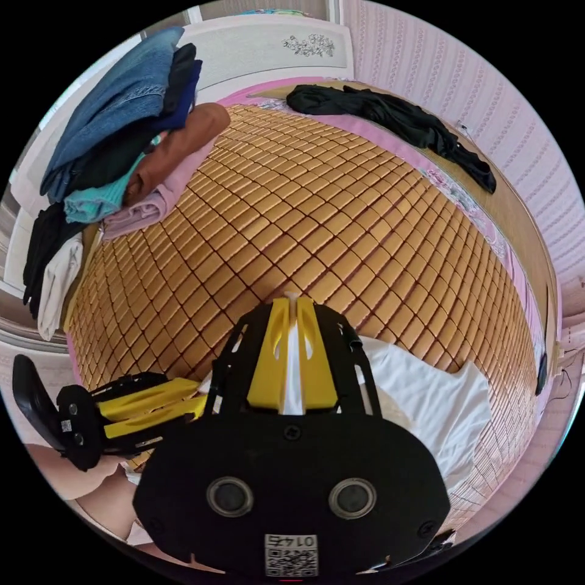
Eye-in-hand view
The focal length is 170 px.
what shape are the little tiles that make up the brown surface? they're small rectangles laid out in a grid.
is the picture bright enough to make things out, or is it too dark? bright enough, things are clear
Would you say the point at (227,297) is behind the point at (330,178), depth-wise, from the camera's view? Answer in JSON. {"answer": false}
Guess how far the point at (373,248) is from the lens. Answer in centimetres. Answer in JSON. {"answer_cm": 18.5}
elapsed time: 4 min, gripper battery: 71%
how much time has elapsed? 4 min
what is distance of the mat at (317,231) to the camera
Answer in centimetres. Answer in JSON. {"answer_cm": 18.9}
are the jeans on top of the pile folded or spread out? folded
